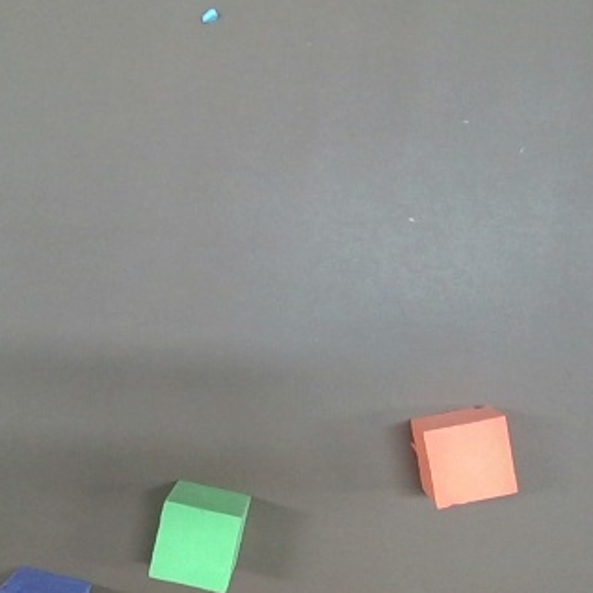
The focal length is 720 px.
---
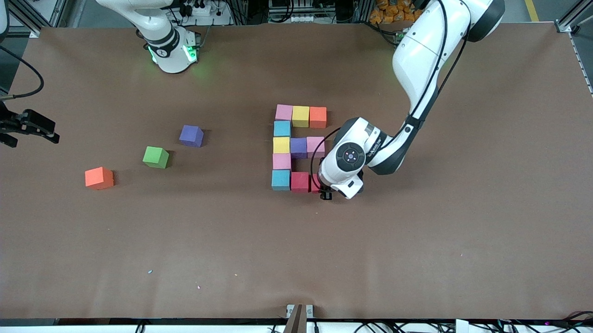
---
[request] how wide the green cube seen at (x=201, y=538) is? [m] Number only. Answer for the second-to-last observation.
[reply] 0.061
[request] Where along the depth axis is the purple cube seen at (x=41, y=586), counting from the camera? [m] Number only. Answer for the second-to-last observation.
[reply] 0.563
